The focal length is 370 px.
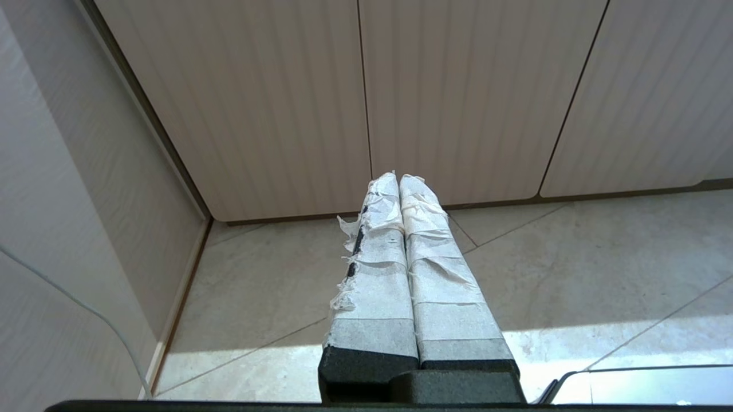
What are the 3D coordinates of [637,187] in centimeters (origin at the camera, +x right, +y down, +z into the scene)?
(69.0, -6.2, 93.7)

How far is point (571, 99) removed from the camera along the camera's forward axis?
2.459 ft

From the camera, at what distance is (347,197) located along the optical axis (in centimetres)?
93.4

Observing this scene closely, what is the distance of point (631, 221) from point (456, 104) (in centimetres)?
57.9

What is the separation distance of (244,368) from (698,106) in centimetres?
108.7

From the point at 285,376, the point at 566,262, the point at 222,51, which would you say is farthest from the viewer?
the point at 566,262

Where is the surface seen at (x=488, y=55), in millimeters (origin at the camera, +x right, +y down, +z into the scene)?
(222, -287, 675)

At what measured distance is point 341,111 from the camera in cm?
75.4

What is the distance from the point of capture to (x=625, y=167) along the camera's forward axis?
2.902ft

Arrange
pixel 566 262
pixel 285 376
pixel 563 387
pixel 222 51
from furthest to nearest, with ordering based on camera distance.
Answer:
1. pixel 566 262
2. pixel 285 376
3. pixel 222 51
4. pixel 563 387

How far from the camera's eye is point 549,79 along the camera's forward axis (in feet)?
2.340

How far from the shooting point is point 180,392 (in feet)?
2.413

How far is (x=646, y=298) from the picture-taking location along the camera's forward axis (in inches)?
31.03

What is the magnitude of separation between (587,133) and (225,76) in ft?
2.492

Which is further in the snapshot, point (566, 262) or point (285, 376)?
point (566, 262)

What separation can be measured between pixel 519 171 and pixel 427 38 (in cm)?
40.9

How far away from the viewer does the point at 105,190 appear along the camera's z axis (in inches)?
25.40

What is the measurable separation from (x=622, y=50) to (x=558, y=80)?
0.375 feet

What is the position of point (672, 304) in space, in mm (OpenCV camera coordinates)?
(644, 194, 775)

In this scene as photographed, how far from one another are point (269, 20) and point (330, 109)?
197 mm

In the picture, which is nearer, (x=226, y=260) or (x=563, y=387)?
(x=563, y=387)

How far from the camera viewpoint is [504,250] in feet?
2.983

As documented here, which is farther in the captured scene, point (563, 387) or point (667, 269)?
point (667, 269)
